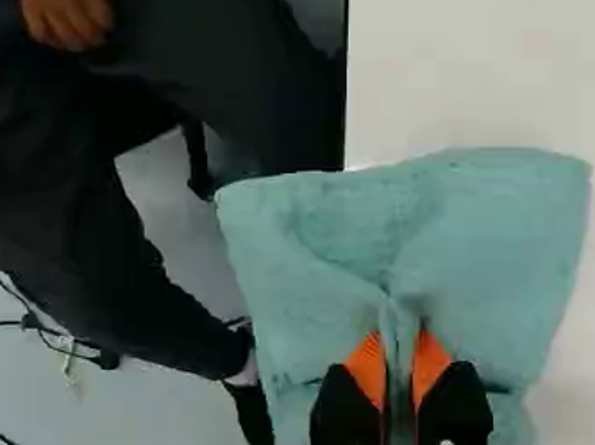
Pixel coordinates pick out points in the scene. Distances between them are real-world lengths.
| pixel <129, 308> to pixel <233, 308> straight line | 487 mm |
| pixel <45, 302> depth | 554 mm |
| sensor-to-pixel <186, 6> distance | 454 mm |
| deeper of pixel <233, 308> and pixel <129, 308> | pixel <233, 308> |
